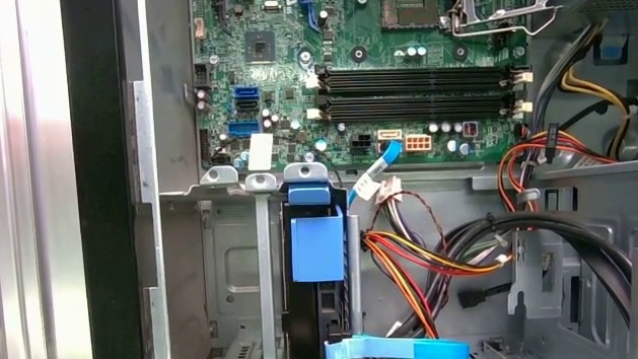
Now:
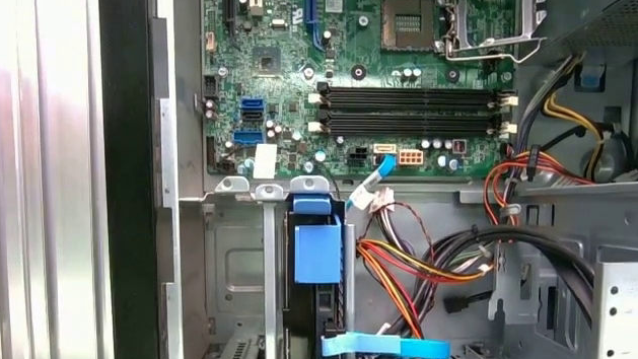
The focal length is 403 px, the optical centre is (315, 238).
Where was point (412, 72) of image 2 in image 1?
[416, 51]
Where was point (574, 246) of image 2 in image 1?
[603, 232]
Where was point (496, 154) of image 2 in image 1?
[510, 136]
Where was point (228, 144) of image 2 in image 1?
[223, 137]
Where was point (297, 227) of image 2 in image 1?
[293, 220]
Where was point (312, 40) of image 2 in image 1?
[308, 21]
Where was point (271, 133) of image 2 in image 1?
[267, 123]
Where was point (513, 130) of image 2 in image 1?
[528, 108]
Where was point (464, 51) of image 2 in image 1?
[471, 25]
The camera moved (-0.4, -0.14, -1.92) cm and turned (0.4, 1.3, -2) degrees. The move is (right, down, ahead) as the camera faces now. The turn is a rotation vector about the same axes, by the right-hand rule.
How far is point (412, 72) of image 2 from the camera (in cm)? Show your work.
In image 1: (416, 51)
Lens distortion: small
With the camera's turn undone = (416, 51) rotated by (-0.4, -1.3, 2) degrees = (412, 59)
Disparity in y = 59 − 72 = -13 px
Pixels from centre = 59 − 238 = -179 px
Depth = (focal length × move down − pixels from centre × move ahead) ÷ disparity = (403 × (-0.14) − (-179) × (-1.92)) ÷ (-13) = (-56.42 − 343.68) ÷ (-13) = -400.1 ÷ (-13) = 30.8 cm
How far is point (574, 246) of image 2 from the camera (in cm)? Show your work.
In image 1: (603, 232)
Lens distortion: small
With the camera's turn undone = (603, 232) rotated by (-0.4, -1.3, 2) degrees = (589, 245)
Disparity in x = 589 − 574 = 15 px
Pixels from centre = 589 − 315 = 274 px
Depth = (focal length × move right − pixels from centre × move ahead) ÷ disparity = (403 × (-0.4) − 274 × (-1.92)) ÷ 15 = (-161.2 − (-526.08)) ÷ 15 = 364.88 ÷ 15 = 24.3 cm
